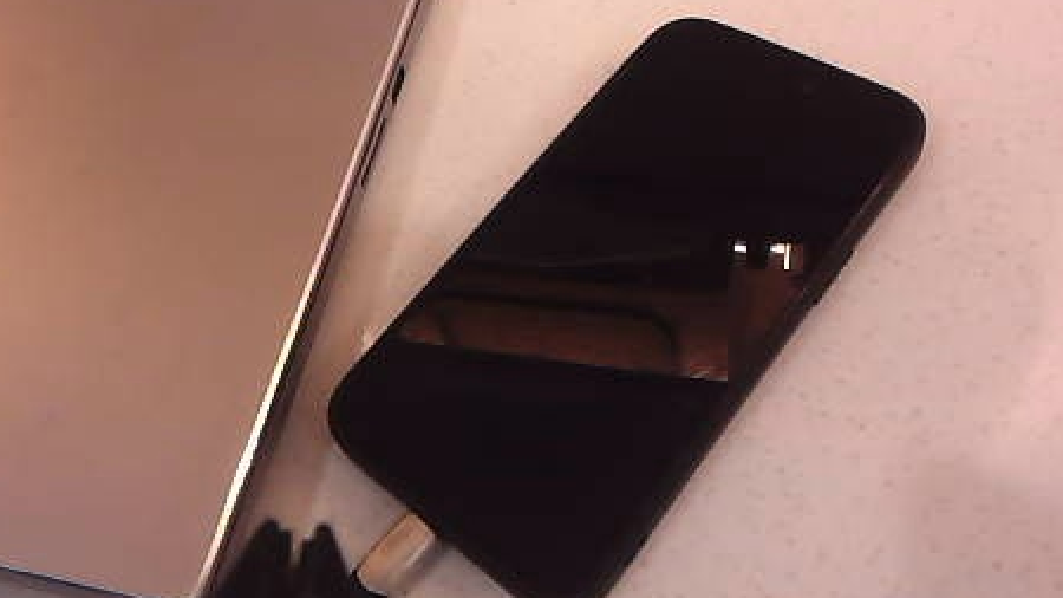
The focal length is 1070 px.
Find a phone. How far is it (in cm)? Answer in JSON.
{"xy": [553, 386], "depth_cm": 25.9}
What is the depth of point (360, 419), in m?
0.26
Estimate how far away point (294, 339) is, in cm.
26.9
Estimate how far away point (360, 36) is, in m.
0.33
